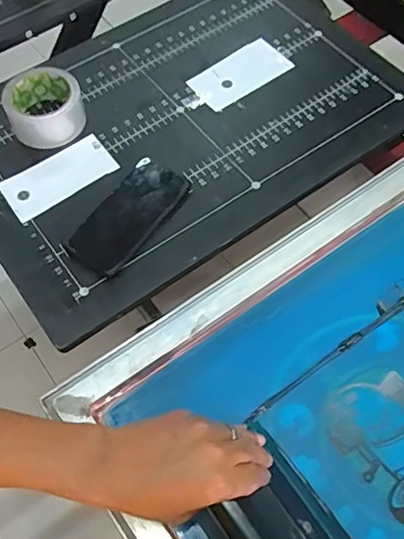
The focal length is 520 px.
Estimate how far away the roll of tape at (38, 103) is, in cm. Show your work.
Endpoints: (2, 108), (84, 108)
Actual size ≈ 10.7 cm
Apparent size = 84 − 2 = 82 px
Depth = focal length × actual size / apparent size = 520 × 10.7 / 82 = 67.9 cm
